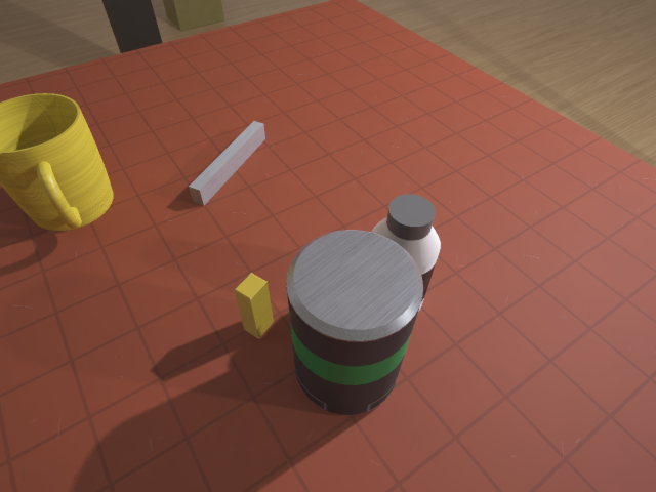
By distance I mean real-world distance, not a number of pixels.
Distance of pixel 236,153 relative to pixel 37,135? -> About 7.1 inches
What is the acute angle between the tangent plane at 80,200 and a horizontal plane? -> About 86 deg
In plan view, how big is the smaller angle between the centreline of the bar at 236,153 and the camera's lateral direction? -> About 66 deg
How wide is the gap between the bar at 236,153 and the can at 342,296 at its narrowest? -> About 6.9 inches
